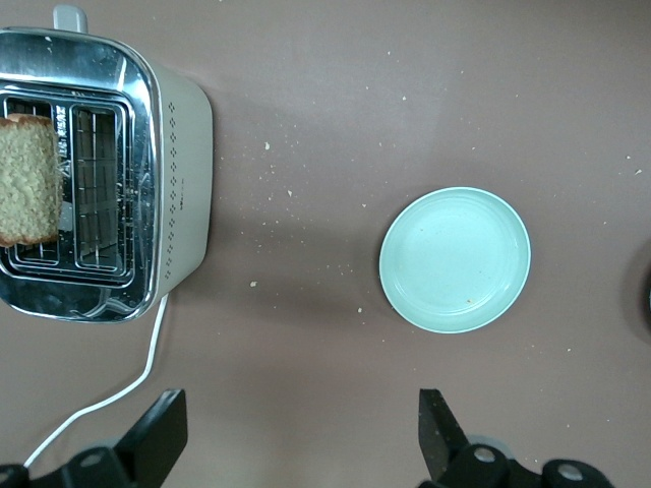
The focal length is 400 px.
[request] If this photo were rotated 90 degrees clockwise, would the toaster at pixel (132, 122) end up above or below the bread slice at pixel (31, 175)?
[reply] below
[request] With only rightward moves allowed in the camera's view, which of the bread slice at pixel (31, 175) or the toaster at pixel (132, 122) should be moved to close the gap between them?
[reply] the bread slice
